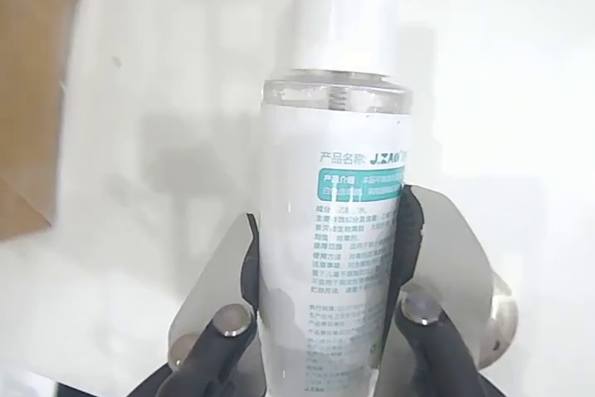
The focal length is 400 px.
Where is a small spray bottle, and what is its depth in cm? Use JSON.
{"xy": [332, 120], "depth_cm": 9.3}
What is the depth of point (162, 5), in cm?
18.7
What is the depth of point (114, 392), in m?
0.231
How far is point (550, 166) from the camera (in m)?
0.174
